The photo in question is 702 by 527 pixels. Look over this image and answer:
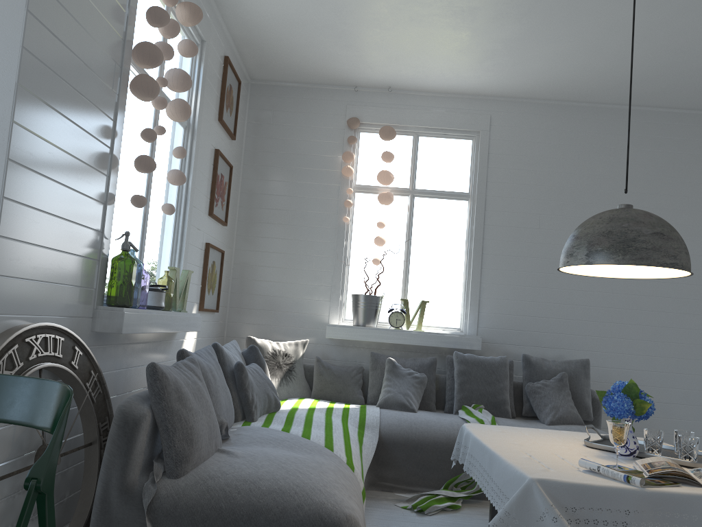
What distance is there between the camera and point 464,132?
626cm

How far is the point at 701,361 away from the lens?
5.99 metres

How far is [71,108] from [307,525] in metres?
2.10

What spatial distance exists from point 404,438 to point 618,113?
4.03 m

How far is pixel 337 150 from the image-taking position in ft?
20.5

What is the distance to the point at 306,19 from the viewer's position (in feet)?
16.3

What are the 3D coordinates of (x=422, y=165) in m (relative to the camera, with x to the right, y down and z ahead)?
(0.74, -1.13, 6.30)

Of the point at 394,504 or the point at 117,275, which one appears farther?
the point at 117,275

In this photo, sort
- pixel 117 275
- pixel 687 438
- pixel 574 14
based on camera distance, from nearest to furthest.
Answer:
pixel 687 438 → pixel 574 14 → pixel 117 275

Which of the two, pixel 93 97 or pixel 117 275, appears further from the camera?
pixel 117 275

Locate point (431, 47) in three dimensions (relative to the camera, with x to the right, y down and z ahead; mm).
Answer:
(700, -1969, 5282)

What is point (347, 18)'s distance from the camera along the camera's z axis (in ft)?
16.0

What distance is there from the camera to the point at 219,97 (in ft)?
17.2

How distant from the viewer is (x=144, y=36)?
3697mm

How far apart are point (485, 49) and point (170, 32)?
2.79 m

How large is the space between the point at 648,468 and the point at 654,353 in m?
3.93

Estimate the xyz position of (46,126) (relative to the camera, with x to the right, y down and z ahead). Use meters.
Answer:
(-1.28, -0.62, 2.56)

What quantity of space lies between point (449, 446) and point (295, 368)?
5.34 feet

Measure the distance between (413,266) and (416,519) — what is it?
2.81 metres

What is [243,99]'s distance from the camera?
20.2ft

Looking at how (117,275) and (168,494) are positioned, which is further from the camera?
(117,275)

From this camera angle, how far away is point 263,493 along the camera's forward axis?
2.58 m

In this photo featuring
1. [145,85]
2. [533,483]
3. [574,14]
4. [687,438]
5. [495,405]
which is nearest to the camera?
[533,483]
